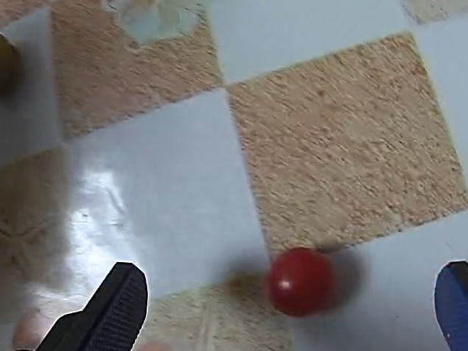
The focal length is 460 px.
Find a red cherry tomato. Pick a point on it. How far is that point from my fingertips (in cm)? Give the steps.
Where the fingertips would meet: pixel (293, 276), depth: about 12.9 cm
Red cherry tomato: pixel (302, 275), depth: about 12.2 cm
Ahead = object depth - fingertip depth = 12.2 - 12.9 = -0.7 cm
Right of the fingertips: about 0.2 cm
Down from the fingertips: about -0.2 cm
Straight-line distance = sqrt(ahead^2 + right^2 + down^2) = sqrt((-0.7)^2 + 0.2^2 + (-0.2)^2) = 0.8 cm
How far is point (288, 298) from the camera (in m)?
0.122
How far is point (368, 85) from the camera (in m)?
0.146
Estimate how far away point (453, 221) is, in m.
0.134
